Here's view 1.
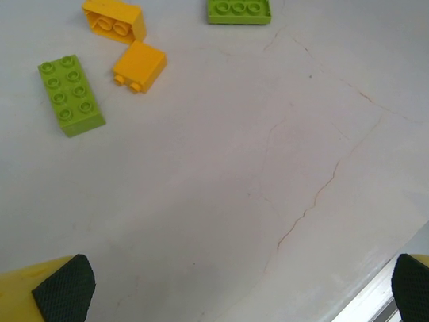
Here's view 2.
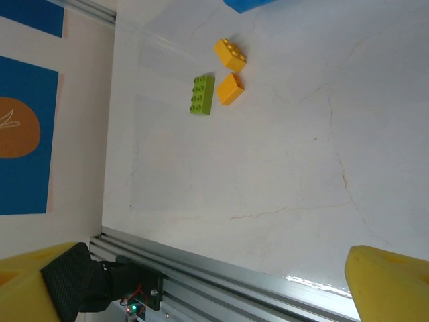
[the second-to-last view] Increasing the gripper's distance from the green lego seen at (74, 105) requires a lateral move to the right.
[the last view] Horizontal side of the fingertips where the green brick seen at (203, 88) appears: left
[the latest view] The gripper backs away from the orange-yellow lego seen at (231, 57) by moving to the left.
